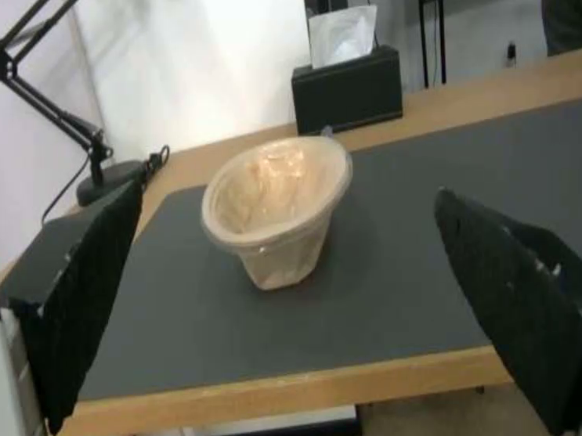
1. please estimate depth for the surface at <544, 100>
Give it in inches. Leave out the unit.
25.0
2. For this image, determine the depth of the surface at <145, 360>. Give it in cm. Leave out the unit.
34.7
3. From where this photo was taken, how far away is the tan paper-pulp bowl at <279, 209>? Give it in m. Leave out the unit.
0.452
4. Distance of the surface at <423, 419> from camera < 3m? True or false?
true
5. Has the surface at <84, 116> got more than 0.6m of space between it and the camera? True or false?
true
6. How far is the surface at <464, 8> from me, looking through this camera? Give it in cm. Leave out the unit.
268.4
